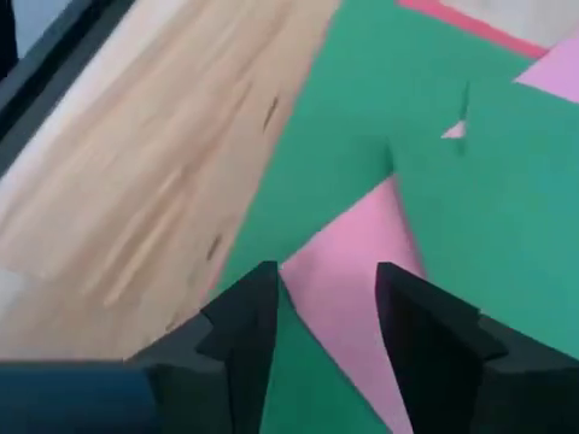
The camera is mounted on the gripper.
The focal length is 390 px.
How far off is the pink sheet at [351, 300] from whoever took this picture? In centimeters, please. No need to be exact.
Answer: 12
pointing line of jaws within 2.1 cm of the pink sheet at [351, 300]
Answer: yes
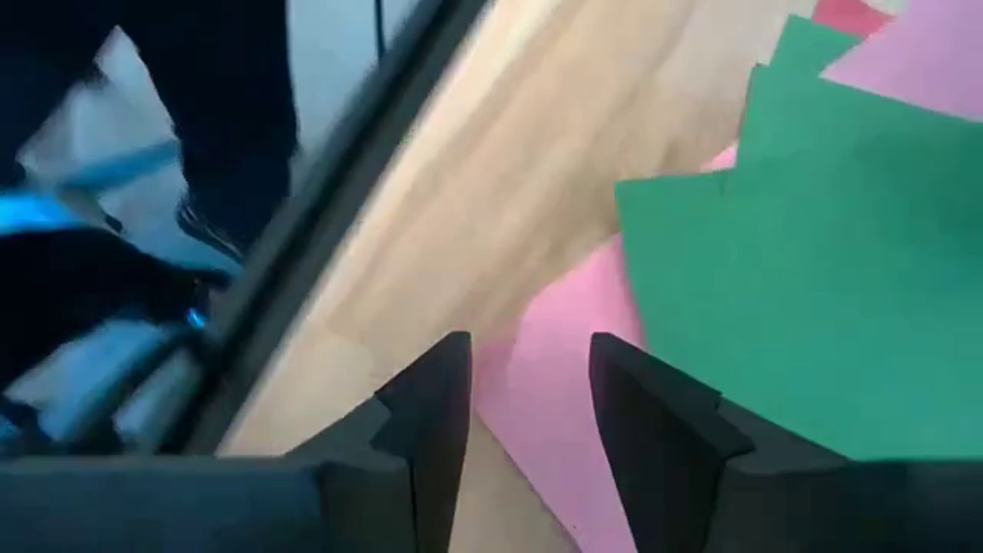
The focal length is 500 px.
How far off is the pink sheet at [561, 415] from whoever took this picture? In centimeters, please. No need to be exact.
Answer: 11
